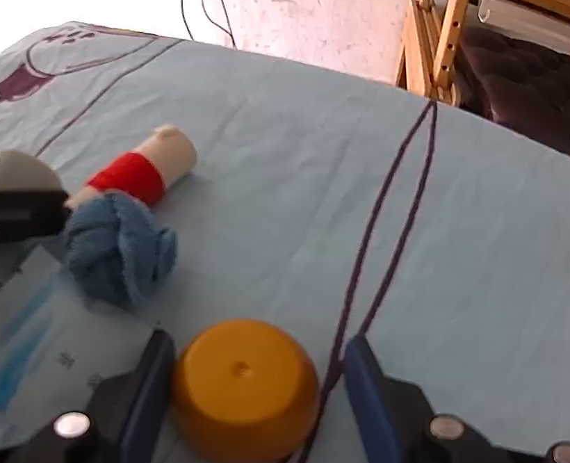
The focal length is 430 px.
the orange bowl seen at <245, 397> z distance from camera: 0.096 m
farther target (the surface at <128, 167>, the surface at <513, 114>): the surface at <513, 114>
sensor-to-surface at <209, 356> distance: 0.103 m
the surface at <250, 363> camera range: 0.102 m
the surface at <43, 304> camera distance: 0.120 m
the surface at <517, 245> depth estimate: 0.157 m
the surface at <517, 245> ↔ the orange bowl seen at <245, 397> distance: 0.126 m
